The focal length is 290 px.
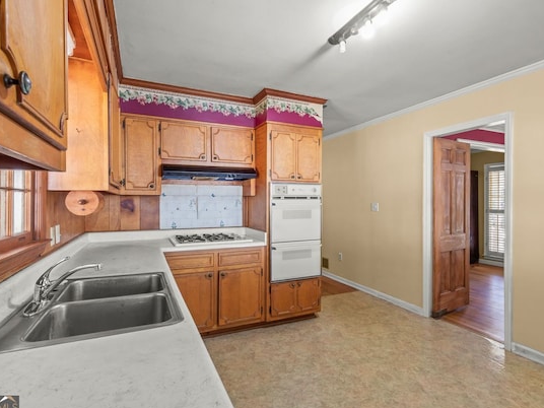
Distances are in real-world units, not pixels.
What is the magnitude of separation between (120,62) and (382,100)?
8.85 feet

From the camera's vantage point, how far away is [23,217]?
1.55 m

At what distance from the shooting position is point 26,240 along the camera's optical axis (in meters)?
1.52

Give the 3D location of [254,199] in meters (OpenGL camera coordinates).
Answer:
(-0.20, 0.06, -3.44)

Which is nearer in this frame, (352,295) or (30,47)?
(30,47)

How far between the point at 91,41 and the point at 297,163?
225cm

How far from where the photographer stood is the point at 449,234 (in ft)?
11.3

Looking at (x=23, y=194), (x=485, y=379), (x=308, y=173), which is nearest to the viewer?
(x=23, y=194)

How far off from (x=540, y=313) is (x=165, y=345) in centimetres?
300

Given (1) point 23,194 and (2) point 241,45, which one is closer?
(1) point 23,194

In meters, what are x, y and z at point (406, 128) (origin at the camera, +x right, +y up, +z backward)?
(1.68, 0.95, -3.59)

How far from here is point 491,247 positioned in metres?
5.93

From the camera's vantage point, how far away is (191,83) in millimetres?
2959

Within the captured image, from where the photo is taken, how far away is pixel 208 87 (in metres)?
3.05

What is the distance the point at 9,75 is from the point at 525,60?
3266 mm

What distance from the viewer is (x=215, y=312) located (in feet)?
9.62

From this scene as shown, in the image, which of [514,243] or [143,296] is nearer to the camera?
[143,296]

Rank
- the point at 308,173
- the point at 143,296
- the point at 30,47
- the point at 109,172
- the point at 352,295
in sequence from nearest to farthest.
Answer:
the point at 30,47, the point at 143,296, the point at 109,172, the point at 308,173, the point at 352,295

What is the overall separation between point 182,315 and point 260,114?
265 cm

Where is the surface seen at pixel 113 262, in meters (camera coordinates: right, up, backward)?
(-1.07, -0.39, -2.01)

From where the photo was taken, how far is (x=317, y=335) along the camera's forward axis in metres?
2.90

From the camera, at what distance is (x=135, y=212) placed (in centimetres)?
317

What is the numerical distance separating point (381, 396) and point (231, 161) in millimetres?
2542
